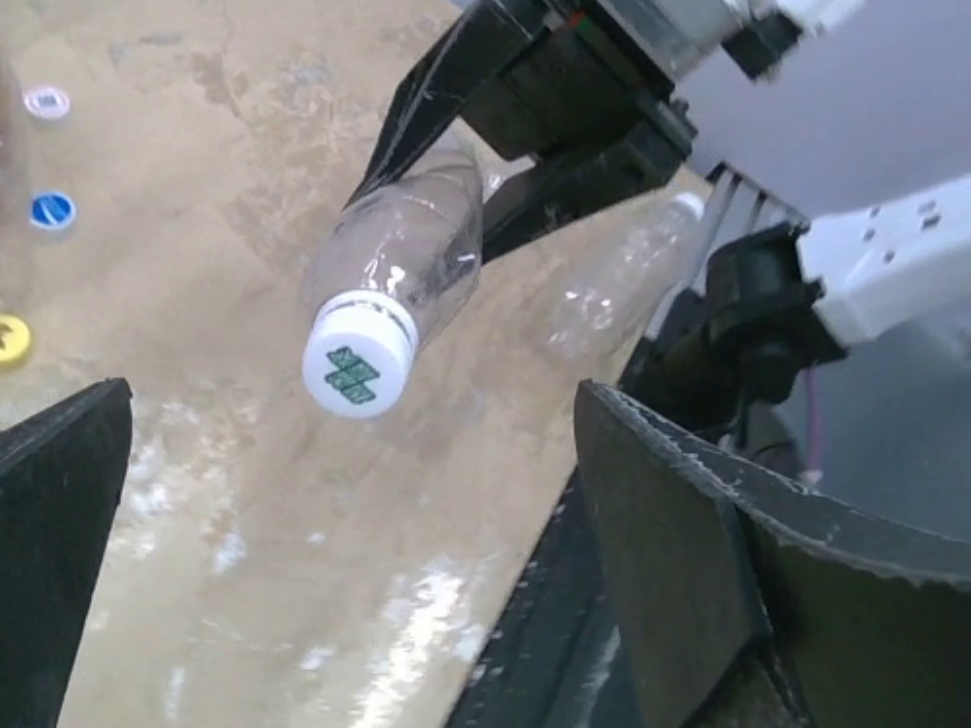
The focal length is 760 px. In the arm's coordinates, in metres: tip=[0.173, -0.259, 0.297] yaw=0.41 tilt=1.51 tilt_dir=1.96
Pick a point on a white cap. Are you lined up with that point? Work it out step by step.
White cap: pixel (364, 335)
Where the gripper would land if lowered vertically: (196, 672)
Error right in the picture ≈ 0.013 m
Error up in the picture ≈ 0.039 m
Picture right, in the arm's axes = (cos(yaw), sin(yaw)) = (cos(0.41), sin(0.41)) = (0.917, 0.399)
Picture up, in the arm's axes = (-sin(yaw), cos(yaw)) = (-0.399, 0.917)
Move = error right * picture right + error up * picture up = 0.013 * (0.917, 0.399) + 0.039 * (-0.399, 0.917) = (-0.004, 0.041) m
New position = tip + move = (0.173, -0.259) + (-0.004, 0.041) = (0.169, -0.218) m
Distance to move = sqrt((-0.004)^2 + 0.041^2) = 0.041 m
Lined up (within 0.02 m)? 0.041 >= 0.02, so no
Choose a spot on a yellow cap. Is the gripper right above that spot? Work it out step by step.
Yellow cap: pixel (0, 339)
Where the gripper would land if lowered vertically: (196, 672)
Error right in the picture ≈ -0.130 m
Error up in the picture ≈ 0.155 m
Picture right, in the arm's axes = (cos(yaw), sin(yaw)) = (cos(0.41), sin(0.41)) = (0.917, 0.399)
Picture up, in the arm's axes = (-sin(yaw), cos(yaw)) = (-0.399, 0.917)
Move = error right * picture right + error up * picture up = -0.130 * (0.917, 0.399) + 0.155 * (-0.399, 0.917) = (-0.181, 0.090) m
New position = tip + move = (0.173, -0.259) + (-0.181, 0.090) = (-0.008, -0.169) m
Distance to move = sqrt((-0.181)^2 + 0.090^2) = 0.202 m
Lined up (within 0.02 m)? 0.202 >= 0.02, so no
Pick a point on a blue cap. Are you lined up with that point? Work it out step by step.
Blue cap: pixel (53, 213)
Where the gripper would land if lowered vertically: (196, 672)
Error right in the picture ≈ -0.125 m
Error up in the picture ≈ 0.244 m
Picture right, in the arm's axes = (cos(yaw), sin(yaw)) = (cos(0.41), sin(0.41)) = (0.917, 0.399)
Picture up, in the arm's axes = (-sin(yaw), cos(yaw)) = (-0.399, 0.917)
Move = error right * picture right + error up * picture up = -0.125 * (0.917, 0.399) + 0.244 * (-0.399, 0.917) = (-0.212, 0.174) m
New position = tip + move = (0.173, -0.259) + (-0.212, 0.174) = (-0.039, -0.085) m
Distance to move = sqrt((-0.212)^2 + 0.174^2) = 0.274 m
Lined up (within 0.02 m)? 0.274 >= 0.02, so no
